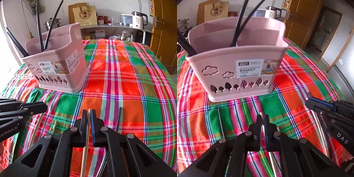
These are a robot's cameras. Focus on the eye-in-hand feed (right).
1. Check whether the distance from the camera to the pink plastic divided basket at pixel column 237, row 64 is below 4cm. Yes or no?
no
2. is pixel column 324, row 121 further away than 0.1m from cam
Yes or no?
yes
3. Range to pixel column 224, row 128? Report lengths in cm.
Its depth is about 12.2cm.
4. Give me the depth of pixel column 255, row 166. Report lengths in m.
Roughly 0.093m from the viewpoint.
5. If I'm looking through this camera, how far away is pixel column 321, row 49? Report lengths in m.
It's roughly 2.839m from the lens.
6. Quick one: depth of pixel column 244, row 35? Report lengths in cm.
The camera is 11.0cm from pixel column 244, row 35.
